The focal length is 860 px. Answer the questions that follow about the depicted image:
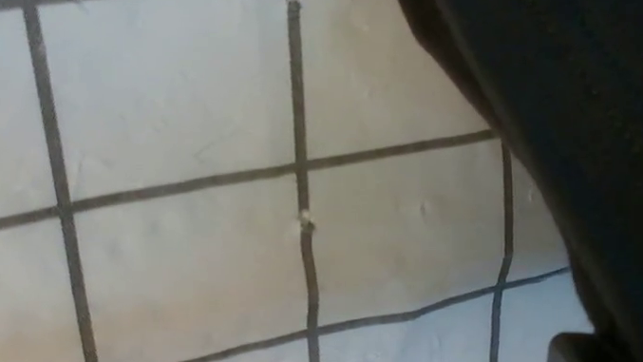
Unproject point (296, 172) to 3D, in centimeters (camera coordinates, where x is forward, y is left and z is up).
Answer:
(17.9, 0.5, 0.2)

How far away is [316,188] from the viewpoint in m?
0.182

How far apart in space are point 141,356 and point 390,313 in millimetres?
58

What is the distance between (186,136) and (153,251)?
0.025 meters

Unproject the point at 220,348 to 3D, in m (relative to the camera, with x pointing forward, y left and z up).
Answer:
(0.186, 0.022, -0.036)

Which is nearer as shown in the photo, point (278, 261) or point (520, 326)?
point (278, 261)

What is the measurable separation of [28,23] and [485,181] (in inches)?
4.14

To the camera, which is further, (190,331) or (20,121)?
(190,331)

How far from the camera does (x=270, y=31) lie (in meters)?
0.167

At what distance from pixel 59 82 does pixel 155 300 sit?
0.163 feet

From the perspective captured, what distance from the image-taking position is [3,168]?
0.157m

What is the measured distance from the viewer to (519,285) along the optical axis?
8.33 inches

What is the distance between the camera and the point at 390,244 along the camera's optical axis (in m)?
0.194

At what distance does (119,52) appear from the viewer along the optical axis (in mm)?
158

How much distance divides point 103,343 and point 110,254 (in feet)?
0.065

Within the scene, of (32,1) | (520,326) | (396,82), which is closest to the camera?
(32,1)

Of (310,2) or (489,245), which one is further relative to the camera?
(489,245)

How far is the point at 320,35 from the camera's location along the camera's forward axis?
0.171 meters

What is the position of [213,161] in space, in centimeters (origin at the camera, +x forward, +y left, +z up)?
(17.2, 2.2, 0.4)

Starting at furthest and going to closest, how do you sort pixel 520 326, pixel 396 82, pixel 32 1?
1. pixel 520 326
2. pixel 396 82
3. pixel 32 1

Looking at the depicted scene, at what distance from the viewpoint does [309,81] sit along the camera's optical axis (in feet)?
0.569

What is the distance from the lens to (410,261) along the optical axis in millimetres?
197
